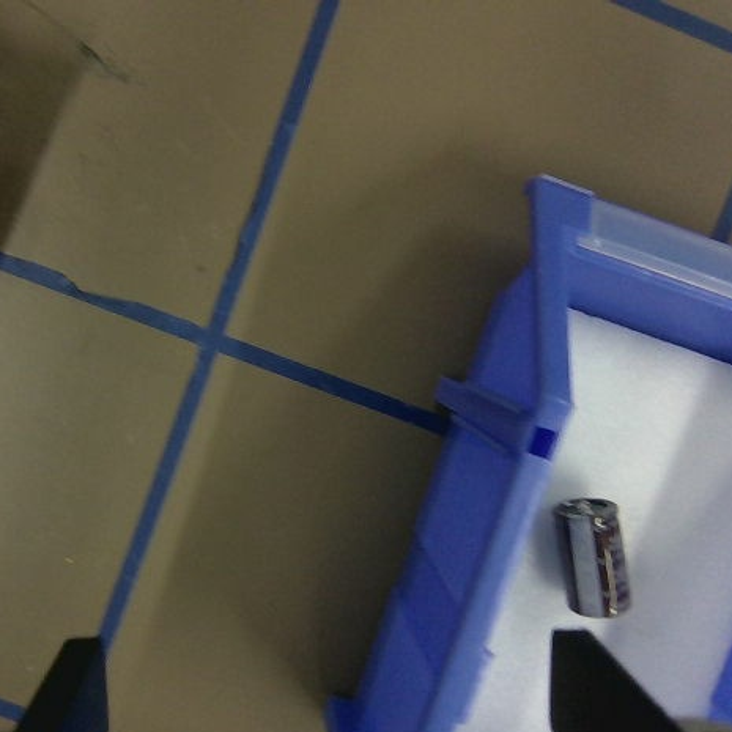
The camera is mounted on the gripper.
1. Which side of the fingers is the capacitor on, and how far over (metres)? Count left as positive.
-0.152
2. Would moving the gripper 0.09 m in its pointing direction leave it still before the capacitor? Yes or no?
yes
